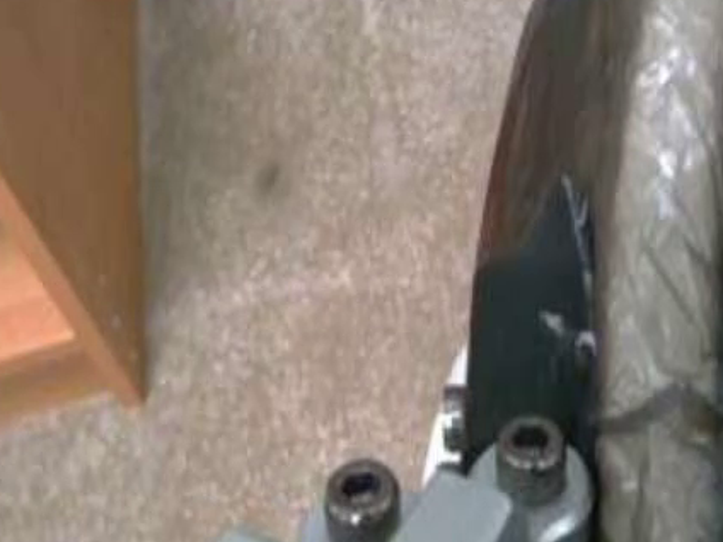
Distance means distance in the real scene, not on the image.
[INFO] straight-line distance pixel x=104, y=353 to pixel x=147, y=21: 28 centimeters
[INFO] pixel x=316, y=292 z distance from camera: 58 centimeters
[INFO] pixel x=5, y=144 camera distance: 44 centimeters
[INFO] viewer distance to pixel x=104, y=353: 53 centimeters
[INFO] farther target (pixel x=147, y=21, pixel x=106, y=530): pixel x=147, y=21
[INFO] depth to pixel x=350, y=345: 56 centimeters
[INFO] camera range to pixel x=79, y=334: 52 centimeters
